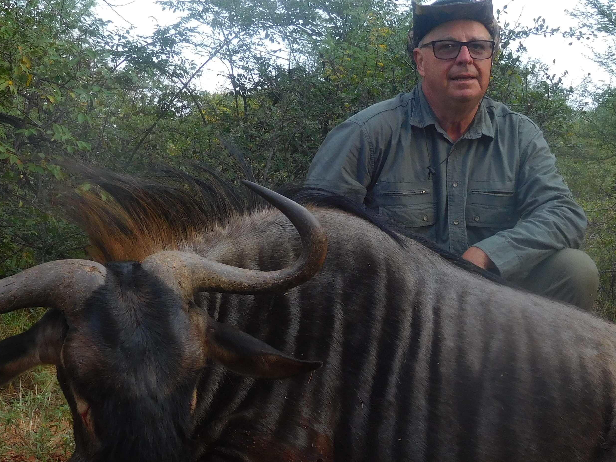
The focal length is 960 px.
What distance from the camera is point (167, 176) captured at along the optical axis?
394 cm

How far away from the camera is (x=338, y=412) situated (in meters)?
3.47

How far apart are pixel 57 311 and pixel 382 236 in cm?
128

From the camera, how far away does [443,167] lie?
5.01 metres

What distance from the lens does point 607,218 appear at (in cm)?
835

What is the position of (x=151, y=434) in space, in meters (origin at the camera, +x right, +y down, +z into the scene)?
(-0.46, 0.60, 2.81)

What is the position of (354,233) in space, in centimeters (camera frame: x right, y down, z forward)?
(18, 1, 368)

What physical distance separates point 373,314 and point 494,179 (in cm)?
170

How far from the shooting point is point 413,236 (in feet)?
12.6

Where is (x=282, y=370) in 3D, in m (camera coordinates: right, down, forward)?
(-0.09, 0.47, 3.22)

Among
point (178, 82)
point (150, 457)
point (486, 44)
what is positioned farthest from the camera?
point (178, 82)

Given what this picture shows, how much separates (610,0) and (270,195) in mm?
7509

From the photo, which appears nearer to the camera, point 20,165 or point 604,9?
point 20,165

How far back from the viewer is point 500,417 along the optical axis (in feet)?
11.2

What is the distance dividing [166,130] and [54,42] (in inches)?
110

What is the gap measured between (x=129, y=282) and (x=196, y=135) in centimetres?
508

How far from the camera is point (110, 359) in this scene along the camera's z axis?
2901 mm

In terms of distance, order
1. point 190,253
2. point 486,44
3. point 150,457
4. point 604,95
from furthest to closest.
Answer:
point 604,95 > point 486,44 > point 190,253 > point 150,457

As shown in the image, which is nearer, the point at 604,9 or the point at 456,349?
the point at 456,349

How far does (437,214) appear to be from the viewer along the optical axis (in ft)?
16.4

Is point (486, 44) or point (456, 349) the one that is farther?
point (486, 44)

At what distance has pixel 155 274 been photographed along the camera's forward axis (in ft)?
10.3

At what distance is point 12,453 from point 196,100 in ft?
15.9
